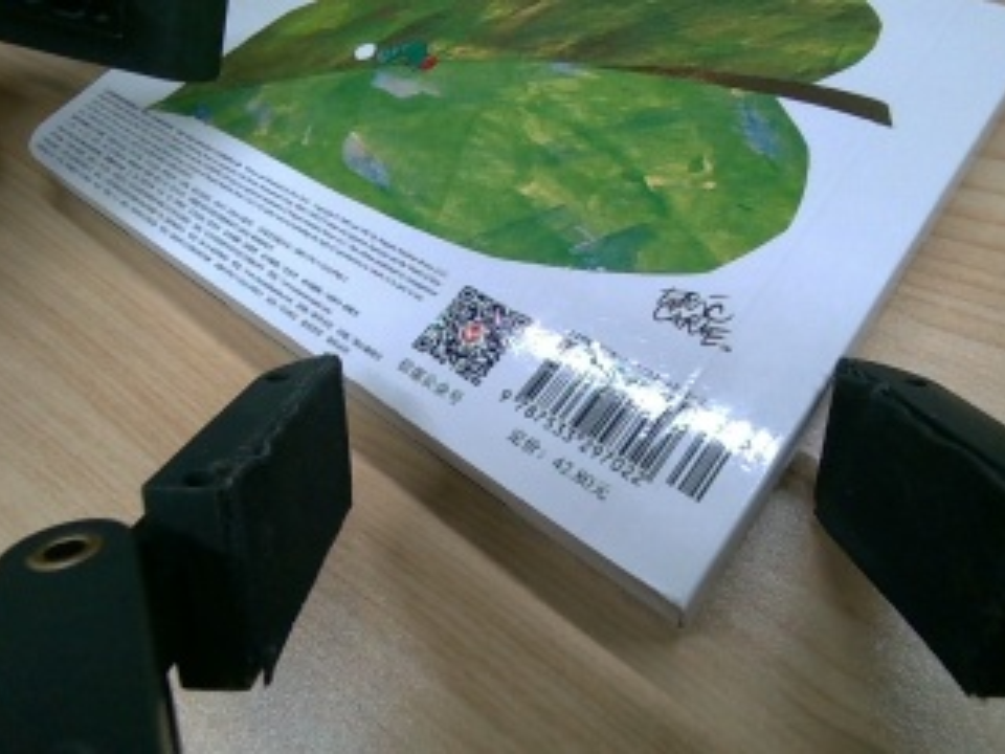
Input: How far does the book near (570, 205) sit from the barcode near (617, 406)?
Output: 36 mm
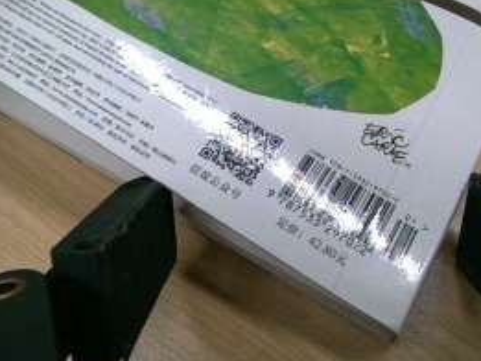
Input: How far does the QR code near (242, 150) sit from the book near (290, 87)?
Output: 19 mm
